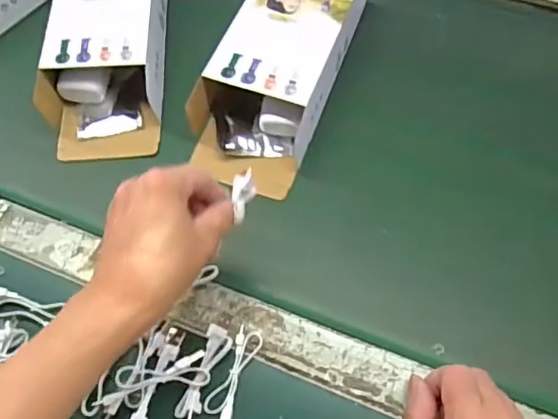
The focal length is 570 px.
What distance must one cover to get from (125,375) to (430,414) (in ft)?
0.684

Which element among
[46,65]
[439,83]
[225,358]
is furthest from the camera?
[439,83]

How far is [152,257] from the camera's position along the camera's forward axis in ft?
1.048

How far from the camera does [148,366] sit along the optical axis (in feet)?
1.351

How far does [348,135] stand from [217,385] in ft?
0.907

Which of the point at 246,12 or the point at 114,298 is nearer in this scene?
the point at 114,298

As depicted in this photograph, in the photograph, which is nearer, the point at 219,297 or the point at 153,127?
the point at 219,297

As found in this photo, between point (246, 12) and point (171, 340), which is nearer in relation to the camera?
point (171, 340)

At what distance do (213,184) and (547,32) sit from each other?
0.395m

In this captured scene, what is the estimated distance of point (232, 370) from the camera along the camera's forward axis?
0.411m

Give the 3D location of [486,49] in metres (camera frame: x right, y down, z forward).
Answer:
(0.209, -0.161, 0.585)

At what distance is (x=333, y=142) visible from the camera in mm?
562

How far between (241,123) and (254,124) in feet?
0.052

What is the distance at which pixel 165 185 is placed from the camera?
34.3 cm

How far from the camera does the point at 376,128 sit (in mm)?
573

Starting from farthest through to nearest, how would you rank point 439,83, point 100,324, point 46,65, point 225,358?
point 439,83 > point 46,65 > point 225,358 > point 100,324

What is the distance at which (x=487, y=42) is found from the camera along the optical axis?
0.587 metres

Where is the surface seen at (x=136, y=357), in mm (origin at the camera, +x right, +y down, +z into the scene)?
(-103, 106, 412)

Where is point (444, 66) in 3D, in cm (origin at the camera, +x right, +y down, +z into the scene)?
(16.7, -14.5, 58.5)

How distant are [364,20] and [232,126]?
0.186 meters

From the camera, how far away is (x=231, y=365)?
41.1 centimetres

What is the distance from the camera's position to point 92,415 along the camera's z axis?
1.299 ft

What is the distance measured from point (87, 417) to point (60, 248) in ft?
0.474
